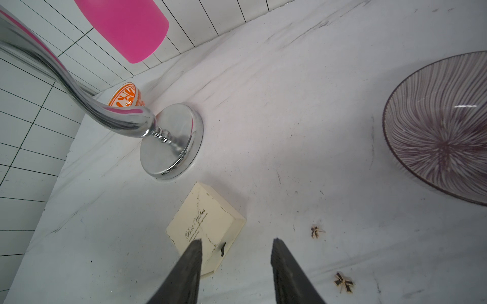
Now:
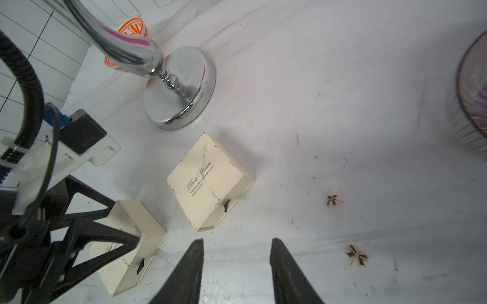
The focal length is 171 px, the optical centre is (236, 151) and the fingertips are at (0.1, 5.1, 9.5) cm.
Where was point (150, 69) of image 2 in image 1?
[144, 131]
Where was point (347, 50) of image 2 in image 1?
[309, 96]
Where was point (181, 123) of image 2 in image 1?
[176, 172]
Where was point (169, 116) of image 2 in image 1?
[164, 168]
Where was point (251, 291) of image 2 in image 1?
out of view
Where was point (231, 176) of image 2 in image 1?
[224, 221]
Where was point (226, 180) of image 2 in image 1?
[220, 225]
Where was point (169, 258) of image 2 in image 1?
out of view
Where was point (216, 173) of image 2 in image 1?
[210, 219]
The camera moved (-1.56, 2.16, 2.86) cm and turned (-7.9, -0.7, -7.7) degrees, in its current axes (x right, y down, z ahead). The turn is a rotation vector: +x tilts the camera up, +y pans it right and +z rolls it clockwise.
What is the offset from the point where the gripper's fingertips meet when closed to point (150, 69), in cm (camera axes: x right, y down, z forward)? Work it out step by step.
Match in image 1: (144, 131)
Lens distortion: small, but non-square pixels can throw off triangulation
Estimated depth ≈ 25.3 cm
Right of the camera ≈ -12.8 cm
Down from the camera ≈ -11.3 cm
From the fingertips = (right, down, depth) − fingertips = (-12.8, -11.3, 25.3) − (0.1, 5.1, 9.5) = (-12.9, -16.4, 15.8) cm
Would the fingertips close on that exact spot? no
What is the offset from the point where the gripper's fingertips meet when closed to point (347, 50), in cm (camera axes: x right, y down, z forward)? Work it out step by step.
Match in image 1: (309, 96)
Lens distortion: small, but non-square pixels can throw off triangulation
Estimated depth ≈ 20.9 cm
Right of the camera ≈ 13.7 cm
Down from the camera ≈ -11.6 cm
From the fingertips = (right, down, depth) − fingertips = (13.7, -11.6, 20.9) − (0.1, 5.1, 9.5) = (13.6, -16.7, 11.4) cm
Would the fingertips close on that exact spot? no
